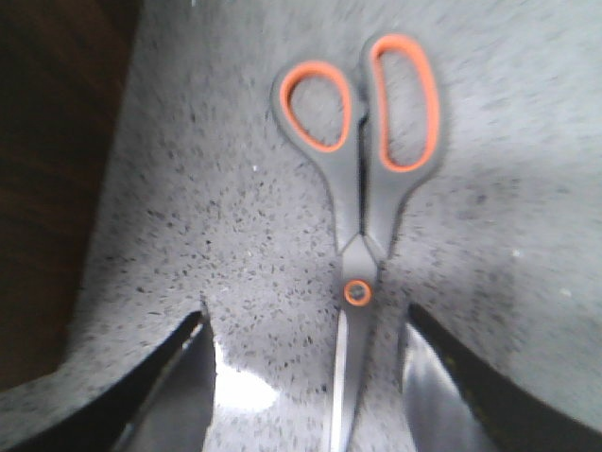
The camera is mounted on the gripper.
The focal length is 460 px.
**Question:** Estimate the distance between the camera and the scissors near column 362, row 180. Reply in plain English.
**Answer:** It's about 210mm away.

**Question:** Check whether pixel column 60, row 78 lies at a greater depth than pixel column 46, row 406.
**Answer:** no

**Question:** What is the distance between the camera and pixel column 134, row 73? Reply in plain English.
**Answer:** Depth: 232mm.

